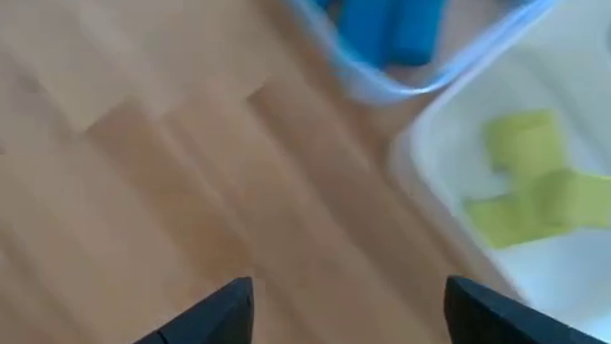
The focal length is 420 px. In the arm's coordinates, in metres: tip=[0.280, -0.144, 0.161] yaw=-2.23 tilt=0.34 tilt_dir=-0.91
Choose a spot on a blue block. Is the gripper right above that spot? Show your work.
Blue block: pixel (414, 40)
Going straight down, the gripper lands at: (306, 243)
Error right in the picture ≈ 0.063 m
Error up in the picture ≈ 0.126 m
Picture right, in the arm's axes = (cos(yaw), sin(yaw)) = (cos(-2.23), sin(-2.23)) = (-0.612, -0.790)
Picture up, in the arm's axes = (-sin(yaw), cos(yaw)) = (0.790, -0.612)
Move = error right × picture right + error up × picture up = 0.063 × (-0.612, -0.790) + 0.126 × (0.790, -0.612) = (0.061, -0.127) m
Target = tip + move = (0.280, -0.144) + (0.061, -0.127) = (0.341, -0.271) m
Length of the move = √(0.061² + (-0.127)²) = 0.141 m
Lined up (within 0.02 m)? 0.141 ≥ 0.02, so no
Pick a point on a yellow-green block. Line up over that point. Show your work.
Yellow-green block: pixel (580, 195)
Going straight down, the gripper lands at: (306, 243)
Error right in the picture ≈ 0.152 m
Error up in the picture ≈ 0.032 m
Picture right, in the arm's axes = (cos(yaw), sin(yaw)) = (cos(-2.23), sin(-2.23)) = (-0.612, -0.790)
Picture up, in the arm's axes = (-sin(yaw), cos(yaw)) = (0.790, -0.612)
Move = error right × picture right + error up × picture up = 0.152 × (-0.612, -0.790) + 0.032 × (0.790, -0.612) = (-0.068, -0.140) m
Target = tip + move = (0.280, -0.144) + (-0.068, -0.140) = (0.212, -0.284) m
Length of the move = √((-0.068)² + (-0.140)²) = 0.156 m
Already lined up (within 0.02 m)? 0.156 ≥ 0.02, so no
